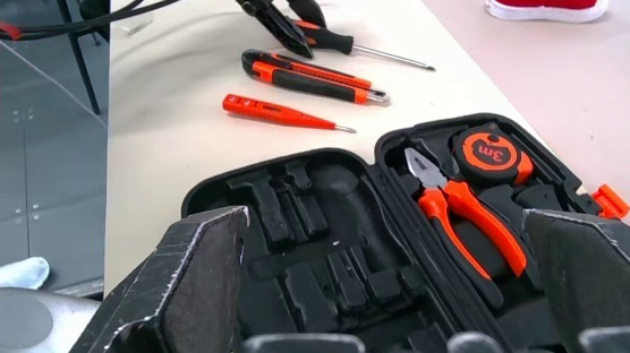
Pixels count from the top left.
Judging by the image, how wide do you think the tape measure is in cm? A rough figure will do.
Measured across, the tape measure comes to 6 cm.
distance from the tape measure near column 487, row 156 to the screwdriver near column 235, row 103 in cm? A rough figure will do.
The vector from the tape measure near column 487, row 156 to the screwdriver near column 235, row 103 has a length of 23 cm.
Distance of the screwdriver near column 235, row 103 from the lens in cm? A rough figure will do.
The range from the camera to the screwdriver near column 235, row 103 is 41 cm.
